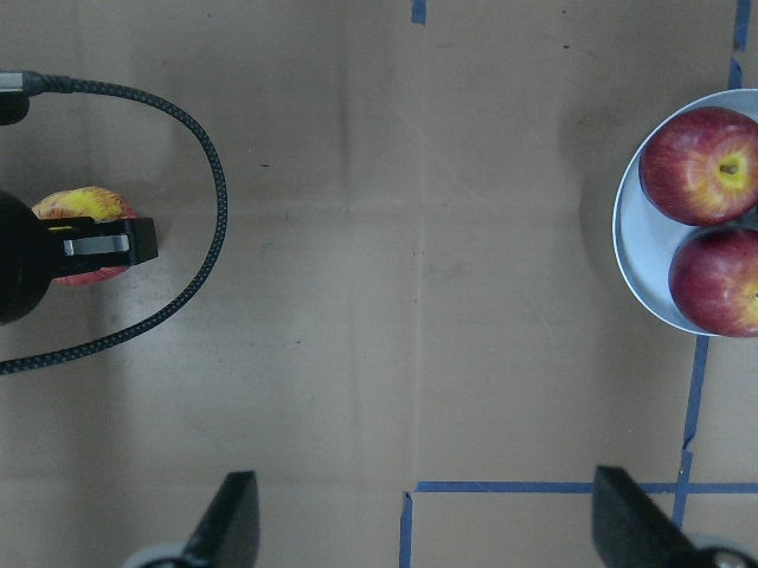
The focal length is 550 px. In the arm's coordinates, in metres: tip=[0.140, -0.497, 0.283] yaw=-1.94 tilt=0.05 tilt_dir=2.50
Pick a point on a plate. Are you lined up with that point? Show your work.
Plate: at (648, 239)
Where the gripper would land: (402, 308)
Gap right in the picture ≈ 0.186 m
Gap up in the picture ≈ 0.053 m
Picture right, in the arm's axes = (cos(yaw), sin(yaw)) = (cos(-1.94), sin(-1.94)) = (-0.361, -0.933)
Picture up, in the arm's axes = (-sin(yaw), cos(yaw)) = (0.933, -0.361)
Move = gap right × picture right + gap up × picture up = 0.186 × (-0.361, -0.933) + 0.053 × (0.933, -0.361) = (-0.018, -0.193) m
Goal = tip + move = (0.140, -0.497) + (-0.018, -0.193) = (0.122, -0.690) m
Distance to move = √((-0.018)² + (-0.193)²) = 0.194 m
Lined up (within 0.02 m)? 0.194 ≥ 0.02, so no
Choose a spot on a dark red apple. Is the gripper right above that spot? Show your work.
Dark red apple: at (714, 266)
Where the gripper would land: (402, 308)
Gap right in the picture ≈ 0.210 m
Gap up in the picture ≈ 0.037 m
Picture right, in the arm's axes = (cos(yaw), sin(yaw)) = (cos(-1.94), sin(-1.94)) = (-0.361, -0.933)
Picture up, in the arm's axes = (-sin(yaw), cos(yaw)) = (0.933, -0.361)
Move = gap right × picture right + gap up × picture up = 0.210 × (-0.361, -0.933) + 0.037 × (0.933, -0.361) = (-0.041, -0.209) m
Goal = tip + move = (0.140, -0.497) + (-0.041, -0.209) = (0.099, -0.706) m
Distance to move = √((-0.041)² + (-0.209)²) = 0.213 m
Lined up (within 0.02 m)? 0.213 ≥ 0.02, so no
